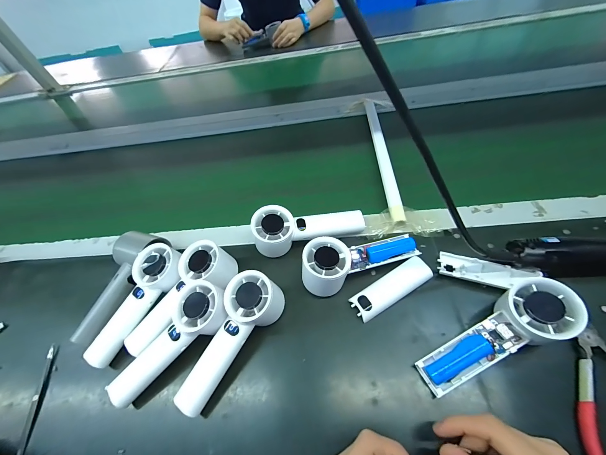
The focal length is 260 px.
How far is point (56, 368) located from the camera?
0.33 metres

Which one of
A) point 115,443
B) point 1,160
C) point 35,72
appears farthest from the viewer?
point 35,72

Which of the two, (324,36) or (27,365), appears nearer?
(27,365)

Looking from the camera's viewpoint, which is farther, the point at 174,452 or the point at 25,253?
the point at 25,253

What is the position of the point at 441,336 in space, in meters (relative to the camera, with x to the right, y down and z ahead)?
(0.157, 0.123, 0.295)

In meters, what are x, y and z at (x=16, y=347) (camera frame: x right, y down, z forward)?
(-0.386, 0.162, 0.352)

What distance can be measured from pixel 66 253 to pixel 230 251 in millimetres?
311

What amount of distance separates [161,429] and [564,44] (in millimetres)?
1853

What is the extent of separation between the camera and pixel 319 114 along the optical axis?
0.63 meters

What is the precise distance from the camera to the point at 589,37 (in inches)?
39.92

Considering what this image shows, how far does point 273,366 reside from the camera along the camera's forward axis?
30.5cm

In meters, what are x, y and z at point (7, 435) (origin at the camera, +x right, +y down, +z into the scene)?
(-0.331, 0.233, 0.292)

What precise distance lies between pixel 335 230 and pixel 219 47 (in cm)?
116.4

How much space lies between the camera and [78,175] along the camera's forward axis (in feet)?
2.70

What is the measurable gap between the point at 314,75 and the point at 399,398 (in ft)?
4.20

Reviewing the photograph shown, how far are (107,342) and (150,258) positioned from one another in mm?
109

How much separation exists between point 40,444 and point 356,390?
0.36 metres

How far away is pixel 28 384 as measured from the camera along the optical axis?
325 millimetres

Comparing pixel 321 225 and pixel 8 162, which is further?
pixel 8 162

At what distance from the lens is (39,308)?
15.52 inches

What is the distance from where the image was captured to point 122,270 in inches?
14.22

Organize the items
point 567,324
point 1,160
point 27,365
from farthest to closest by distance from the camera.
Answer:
point 1,160, point 27,365, point 567,324

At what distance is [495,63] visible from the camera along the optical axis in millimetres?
1422
